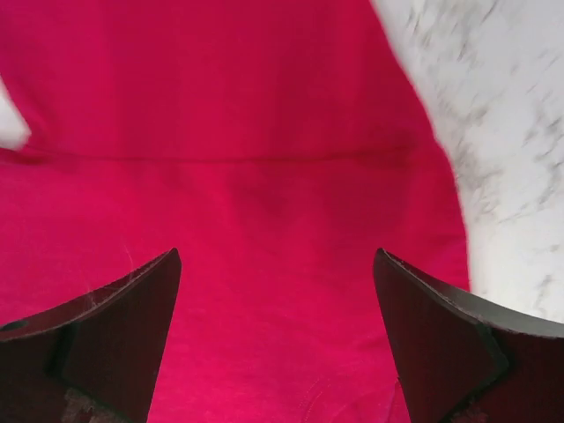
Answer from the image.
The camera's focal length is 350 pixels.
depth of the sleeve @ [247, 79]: 171 millimeters.
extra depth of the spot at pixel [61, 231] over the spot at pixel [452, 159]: 30 millimeters.
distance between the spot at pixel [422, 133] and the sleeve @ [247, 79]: 92 millimeters.
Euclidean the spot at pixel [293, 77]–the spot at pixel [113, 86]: 94 millimeters.
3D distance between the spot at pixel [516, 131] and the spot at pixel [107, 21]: 209 millimeters.
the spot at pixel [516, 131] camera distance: 168 millimeters.
